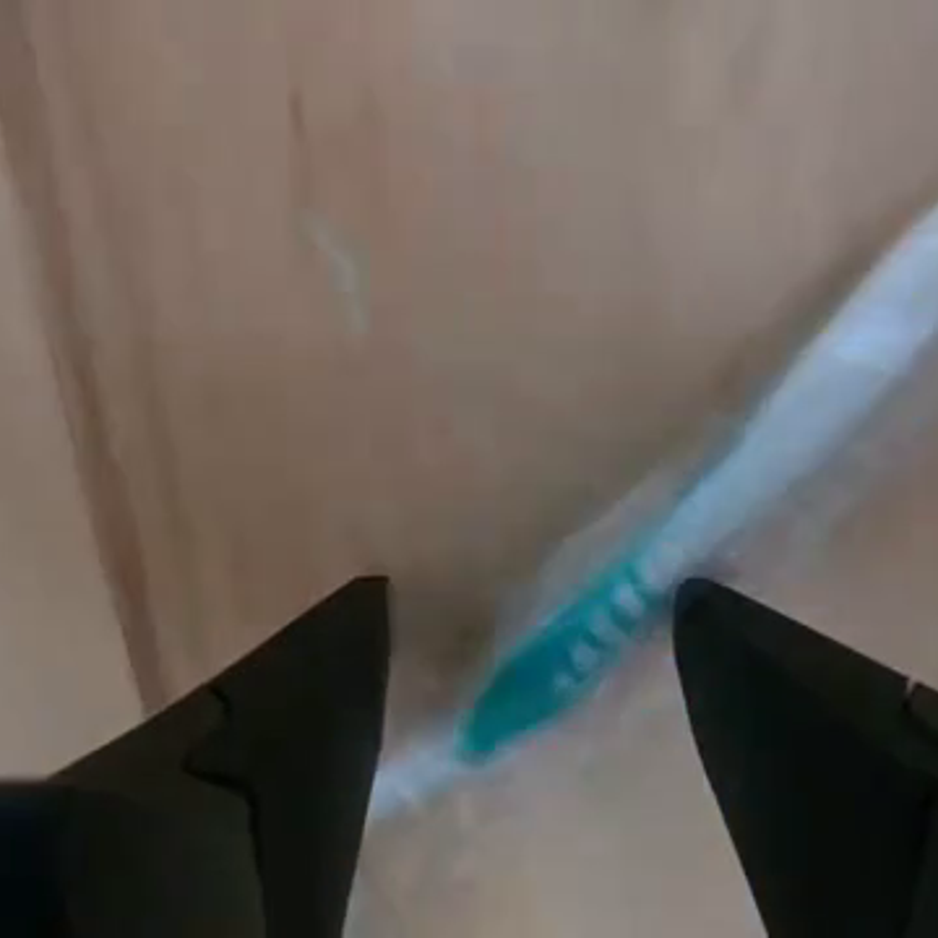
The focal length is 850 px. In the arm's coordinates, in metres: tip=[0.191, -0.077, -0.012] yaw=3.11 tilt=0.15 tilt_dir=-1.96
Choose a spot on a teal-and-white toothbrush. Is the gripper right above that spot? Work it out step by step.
Teal-and-white toothbrush: at (715, 496)
Spot straight below the gripper: (533, 611)
Gap right in the image ≈ 0.024 m
Gap up in the image ≈ 0.016 m
Image right, in the arm's axes = (cos(yaw), sin(yaw)) = (cos(3.11), sin(3.11)) = (-1.000, 0.032)
Image up, in the arm's axes = (-sin(yaw), cos(yaw)) = (-0.032, -1.000)
Move = gap right × image right + gap up × image up = 0.024 × (-1.000, 0.032) + 0.016 × (-0.032, -1.000) = (-0.025, -0.015) m
Target = tip + move = (0.191, -0.077) + (-0.025, -0.015) = (0.166, -0.092) m
Distance to move = √((-0.025)² + (-0.015)²) = 0.029 m
Lined up (within 0.02 m)? 0.029 ≥ 0.02, so no
